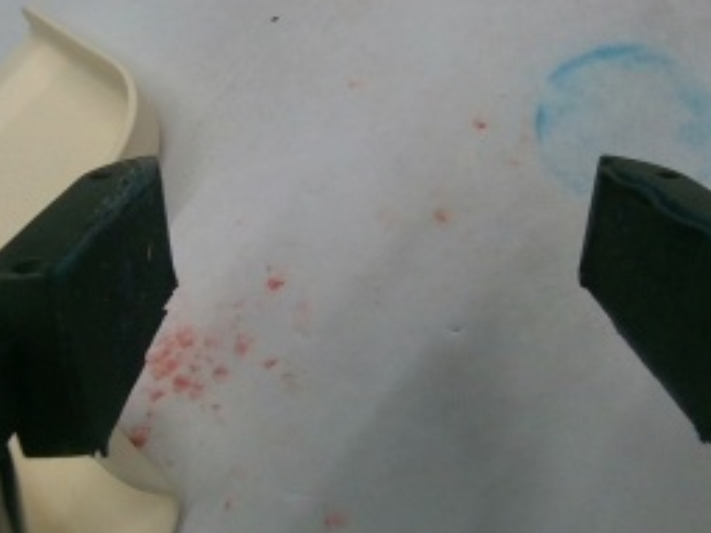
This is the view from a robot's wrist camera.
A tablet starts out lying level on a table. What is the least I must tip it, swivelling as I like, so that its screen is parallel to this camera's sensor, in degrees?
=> 28
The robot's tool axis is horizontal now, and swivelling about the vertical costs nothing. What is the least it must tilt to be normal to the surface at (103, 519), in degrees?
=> 87
